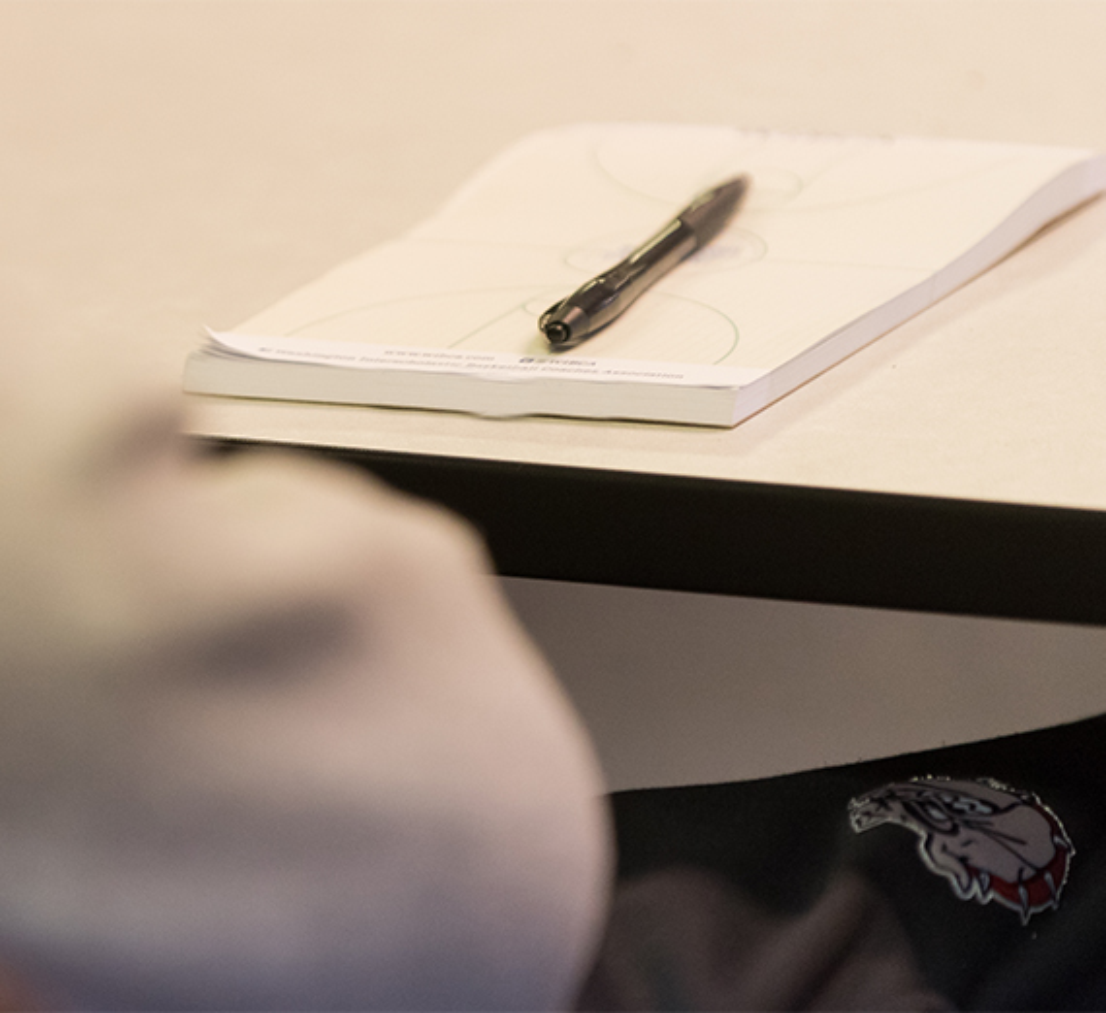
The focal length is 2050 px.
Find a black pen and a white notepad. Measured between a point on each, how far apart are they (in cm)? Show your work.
Black pen: at (641, 266), depth ≈ 50.9 cm
White notepad: at (697, 319), depth ≈ 48.9 cm
Offset in the image plane ≈ 1.9 cm
Depth offset = 50.9 − 48.9 = 2.0 cm
Distance = √(offset in the image plane² + depth offset²) = √(1.9² + 2.0²) = 2.8 cm
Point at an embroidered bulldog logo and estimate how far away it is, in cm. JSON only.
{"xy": [978, 839], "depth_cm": 46.3}
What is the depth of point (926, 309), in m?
0.512
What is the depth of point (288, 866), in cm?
32.4
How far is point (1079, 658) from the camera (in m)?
0.647
